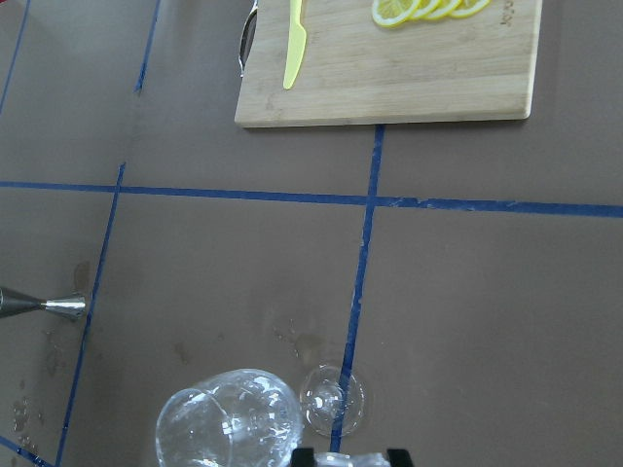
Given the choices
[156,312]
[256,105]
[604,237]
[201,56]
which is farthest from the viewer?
[201,56]

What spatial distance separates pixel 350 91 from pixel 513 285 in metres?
0.256

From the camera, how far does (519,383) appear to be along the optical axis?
1.222ft

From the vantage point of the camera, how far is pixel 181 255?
57.9cm

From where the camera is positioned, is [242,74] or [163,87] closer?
[242,74]

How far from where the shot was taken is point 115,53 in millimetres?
733

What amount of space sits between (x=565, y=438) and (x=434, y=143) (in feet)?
0.911

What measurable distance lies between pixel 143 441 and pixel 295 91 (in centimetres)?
45.9

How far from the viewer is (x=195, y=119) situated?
0.614m

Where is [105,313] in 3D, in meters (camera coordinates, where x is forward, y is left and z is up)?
(0.626, 0.288, -0.114)

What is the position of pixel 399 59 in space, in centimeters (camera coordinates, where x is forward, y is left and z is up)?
(46.4, -9.0, 17.8)

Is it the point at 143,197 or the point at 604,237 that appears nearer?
the point at 604,237

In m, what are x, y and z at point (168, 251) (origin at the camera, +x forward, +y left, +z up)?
(0.590, 0.188, -0.026)

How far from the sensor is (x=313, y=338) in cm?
46.8

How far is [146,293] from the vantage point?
1.953 ft

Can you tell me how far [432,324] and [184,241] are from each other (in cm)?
33.0

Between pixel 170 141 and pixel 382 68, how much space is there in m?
0.316

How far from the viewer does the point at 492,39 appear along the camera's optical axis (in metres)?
0.421

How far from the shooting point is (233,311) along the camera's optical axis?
1.716 ft

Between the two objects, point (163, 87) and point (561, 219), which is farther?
point (163, 87)

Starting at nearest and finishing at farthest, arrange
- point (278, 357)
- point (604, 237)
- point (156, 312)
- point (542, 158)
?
1. point (604, 237)
2. point (542, 158)
3. point (278, 357)
4. point (156, 312)

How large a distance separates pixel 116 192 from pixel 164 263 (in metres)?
0.157

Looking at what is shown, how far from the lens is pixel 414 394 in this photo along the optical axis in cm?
41.0
